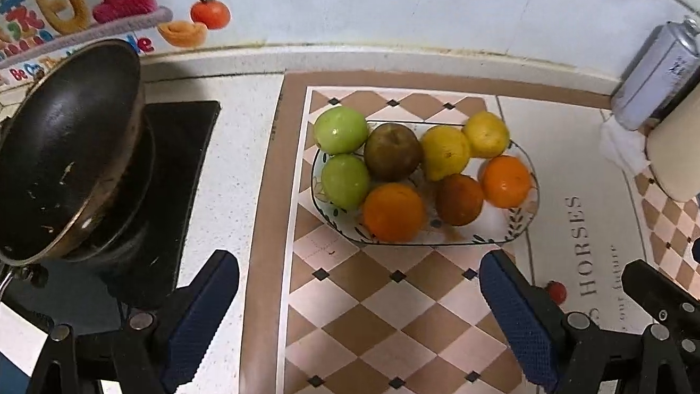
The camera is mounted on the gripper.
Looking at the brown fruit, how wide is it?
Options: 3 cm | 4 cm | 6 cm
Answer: 6 cm
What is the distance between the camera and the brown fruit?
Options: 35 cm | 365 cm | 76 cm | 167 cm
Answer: 35 cm
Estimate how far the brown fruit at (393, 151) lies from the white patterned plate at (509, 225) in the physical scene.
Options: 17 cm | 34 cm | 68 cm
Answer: 17 cm
